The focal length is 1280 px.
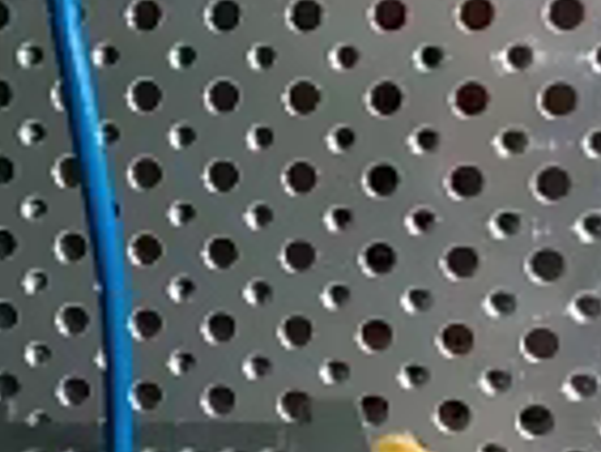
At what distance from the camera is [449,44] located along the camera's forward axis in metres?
0.317

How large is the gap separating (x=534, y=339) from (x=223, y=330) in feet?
0.260

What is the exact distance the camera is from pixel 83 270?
1.100ft

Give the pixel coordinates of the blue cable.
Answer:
(83, 108)

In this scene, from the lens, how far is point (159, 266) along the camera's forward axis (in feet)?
1.093

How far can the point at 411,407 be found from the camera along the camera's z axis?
33.4 centimetres

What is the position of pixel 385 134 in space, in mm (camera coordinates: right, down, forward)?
(21, -22, 322)

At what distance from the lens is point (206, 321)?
13.21 inches

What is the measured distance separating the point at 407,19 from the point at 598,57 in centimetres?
4.6

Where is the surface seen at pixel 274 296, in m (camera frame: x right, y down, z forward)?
(-0.007, 0.018, 0.332)

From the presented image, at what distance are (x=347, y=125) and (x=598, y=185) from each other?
0.061 m

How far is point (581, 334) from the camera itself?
1.073 ft

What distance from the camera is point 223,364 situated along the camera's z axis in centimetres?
33.6

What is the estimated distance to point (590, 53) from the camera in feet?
1.033
